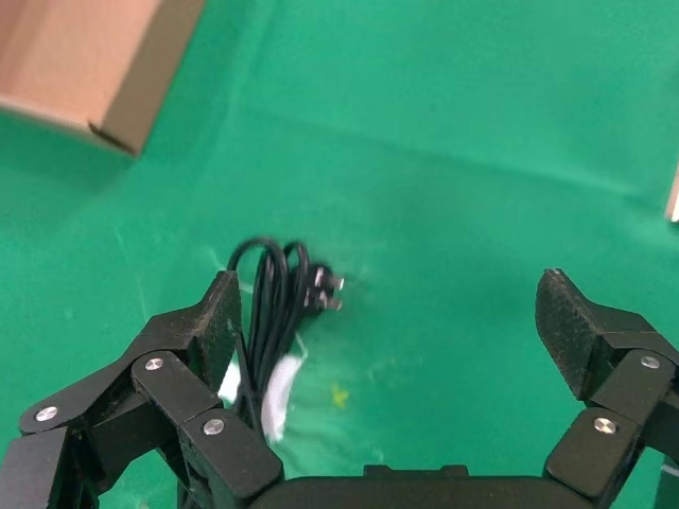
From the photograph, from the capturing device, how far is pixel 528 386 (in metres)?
0.299

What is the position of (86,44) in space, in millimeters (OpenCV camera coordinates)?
(-221, -184, 413)

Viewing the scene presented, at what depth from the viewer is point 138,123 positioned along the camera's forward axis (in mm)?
367

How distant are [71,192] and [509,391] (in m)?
0.358

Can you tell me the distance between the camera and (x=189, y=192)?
1.179 feet

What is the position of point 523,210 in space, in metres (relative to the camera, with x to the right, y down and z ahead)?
(0.128, -0.031, 0.315)

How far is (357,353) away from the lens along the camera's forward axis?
326mm

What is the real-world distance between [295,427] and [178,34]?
1.047 feet

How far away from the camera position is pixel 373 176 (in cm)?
33.6

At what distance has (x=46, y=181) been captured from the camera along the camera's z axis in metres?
0.373

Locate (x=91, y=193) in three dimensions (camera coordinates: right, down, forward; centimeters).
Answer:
(-19.2, -4.7, 36.6)

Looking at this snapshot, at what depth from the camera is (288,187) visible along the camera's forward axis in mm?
347

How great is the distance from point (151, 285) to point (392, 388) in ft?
0.640

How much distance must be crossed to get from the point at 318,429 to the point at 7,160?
327 millimetres

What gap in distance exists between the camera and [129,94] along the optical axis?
35.3 centimetres

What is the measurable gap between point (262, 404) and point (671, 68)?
367 millimetres

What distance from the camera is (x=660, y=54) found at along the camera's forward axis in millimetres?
310

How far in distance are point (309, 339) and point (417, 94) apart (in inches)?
7.68
